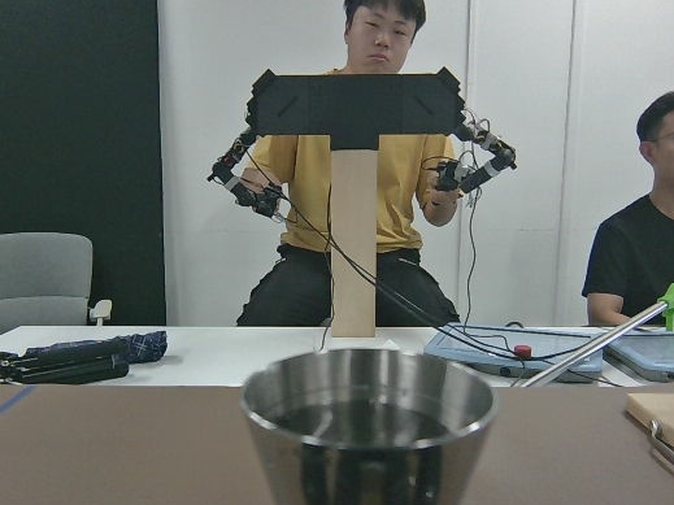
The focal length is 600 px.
Input: Does the spot at <1, 366> lie farther from the camera than the spot at <627, 13>?
Output: nope
Input: How far is the spot at <151, 220> from where the picture was taken in cm? Roughly is fine. Say it as you would aloud.
Output: two hundred thirty-seven centimetres
Input: please estimate depth for the spot at <86, 153>
Answer in cm. Roughly is fine. Say it as you would aloud.
Output: two hundred thirty-two centimetres
Input: what is distance of the spot at <33, 316> to the camera
Answer in cm. Roughly is fine. Say it as you would aloud.
Output: two hundred twenty centimetres
Input: Work out how far the spot at <508, 335> is from the camera's viewpoint. Answer in cm. Roughly is fine. Say it as you would aloud.
Output: one hundred eighteen centimetres
